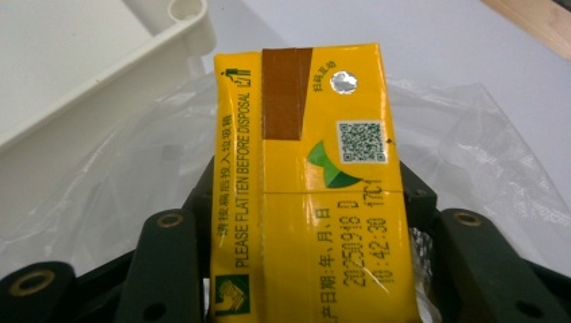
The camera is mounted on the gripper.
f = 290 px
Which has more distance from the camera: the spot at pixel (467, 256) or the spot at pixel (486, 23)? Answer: The spot at pixel (486, 23).
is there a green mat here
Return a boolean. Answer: False
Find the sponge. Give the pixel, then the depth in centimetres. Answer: No sponge in view, so I can't say.
